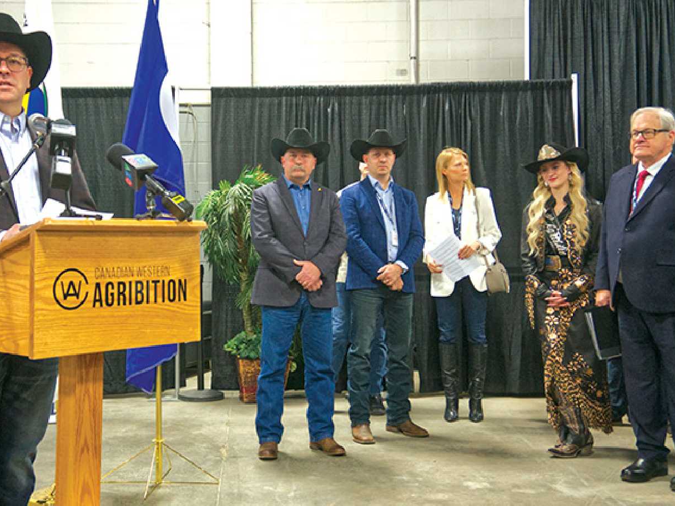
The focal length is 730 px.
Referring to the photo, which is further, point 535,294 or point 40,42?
point 535,294

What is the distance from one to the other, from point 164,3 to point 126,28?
0.42 metres

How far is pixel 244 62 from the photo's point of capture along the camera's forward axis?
665 centimetres

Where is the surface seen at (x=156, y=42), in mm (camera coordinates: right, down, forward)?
(-904, -1053, 3622)

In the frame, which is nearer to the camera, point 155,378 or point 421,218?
point 155,378

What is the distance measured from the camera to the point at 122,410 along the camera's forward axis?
16.7 feet

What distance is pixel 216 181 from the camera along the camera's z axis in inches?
230

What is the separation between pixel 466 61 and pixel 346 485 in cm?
467

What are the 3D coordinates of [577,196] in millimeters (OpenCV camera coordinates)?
(1256, -295, 3856)

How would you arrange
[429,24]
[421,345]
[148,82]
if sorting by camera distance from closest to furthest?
[148,82] < [421,345] < [429,24]

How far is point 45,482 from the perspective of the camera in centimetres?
327

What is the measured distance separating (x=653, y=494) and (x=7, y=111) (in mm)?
2880

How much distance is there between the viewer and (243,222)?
17.6 feet

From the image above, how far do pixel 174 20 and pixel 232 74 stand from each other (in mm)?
762

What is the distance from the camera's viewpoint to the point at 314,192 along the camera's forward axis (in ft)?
12.7

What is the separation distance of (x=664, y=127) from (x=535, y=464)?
1.70 m

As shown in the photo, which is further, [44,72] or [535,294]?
[535,294]

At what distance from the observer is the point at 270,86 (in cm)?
596

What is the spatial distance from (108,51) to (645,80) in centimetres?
467

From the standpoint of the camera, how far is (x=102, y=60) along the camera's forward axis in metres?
6.65

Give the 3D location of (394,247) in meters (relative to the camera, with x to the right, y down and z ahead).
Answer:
(0.33, -0.03, 4.21)

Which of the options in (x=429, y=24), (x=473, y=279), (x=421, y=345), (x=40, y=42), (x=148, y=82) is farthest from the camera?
(x=429, y=24)

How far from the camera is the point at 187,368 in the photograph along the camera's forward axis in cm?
657
